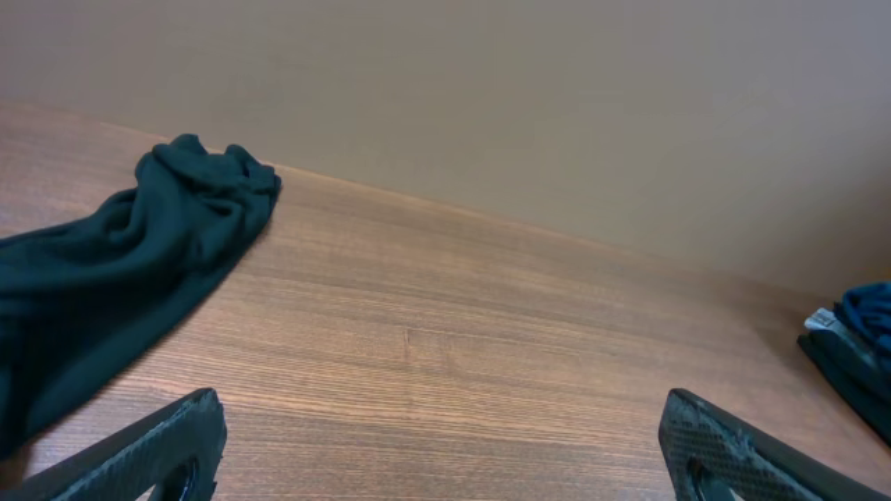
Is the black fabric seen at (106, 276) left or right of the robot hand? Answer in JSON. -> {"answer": "left"}
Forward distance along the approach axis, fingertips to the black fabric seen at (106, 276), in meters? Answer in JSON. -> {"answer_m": 0.172}
